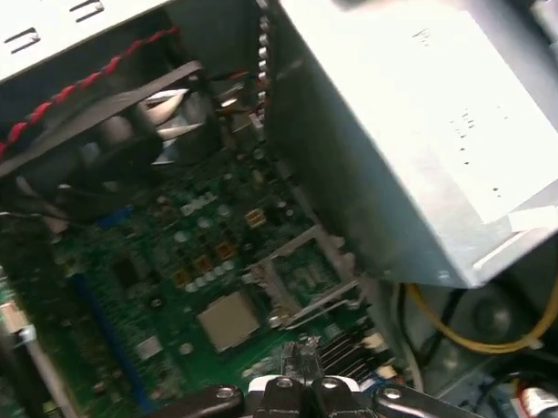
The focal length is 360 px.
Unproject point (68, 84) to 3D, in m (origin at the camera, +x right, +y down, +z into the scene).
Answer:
(-0.072, -0.043, 0.122)

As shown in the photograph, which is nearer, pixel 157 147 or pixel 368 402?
pixel 368 402

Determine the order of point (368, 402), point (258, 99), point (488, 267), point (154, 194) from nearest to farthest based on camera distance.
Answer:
1. point (368, 402)
2. point (488, 267)
3. point (258, 99)
4. point (154, 194)

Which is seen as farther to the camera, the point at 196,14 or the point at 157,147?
the point at 157,147

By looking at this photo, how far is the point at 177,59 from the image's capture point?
135 mm

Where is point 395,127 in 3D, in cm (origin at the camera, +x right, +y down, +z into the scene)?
(4.3, -3.0, 13.4)

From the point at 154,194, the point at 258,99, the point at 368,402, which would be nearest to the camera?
the point at 368,402

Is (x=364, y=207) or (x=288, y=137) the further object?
(x=288, y=137)

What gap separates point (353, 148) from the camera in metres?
0.152

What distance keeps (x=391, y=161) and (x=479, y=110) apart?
4.1cm

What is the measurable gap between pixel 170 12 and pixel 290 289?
0.188 meters

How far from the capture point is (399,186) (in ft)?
0.437

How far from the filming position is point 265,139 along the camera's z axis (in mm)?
285

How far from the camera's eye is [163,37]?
0.437 ft

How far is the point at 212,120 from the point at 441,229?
0.125m

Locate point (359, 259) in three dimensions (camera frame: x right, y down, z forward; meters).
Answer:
(0.053, 0.033, 0.240)

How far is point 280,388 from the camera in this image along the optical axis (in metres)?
0.103

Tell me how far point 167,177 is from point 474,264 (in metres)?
0.169

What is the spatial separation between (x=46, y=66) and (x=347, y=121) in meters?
0.107

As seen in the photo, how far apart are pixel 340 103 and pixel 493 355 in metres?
0.240

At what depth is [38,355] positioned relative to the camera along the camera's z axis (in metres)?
0.177

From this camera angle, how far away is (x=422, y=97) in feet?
0.446

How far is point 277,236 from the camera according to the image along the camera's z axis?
0.873ft
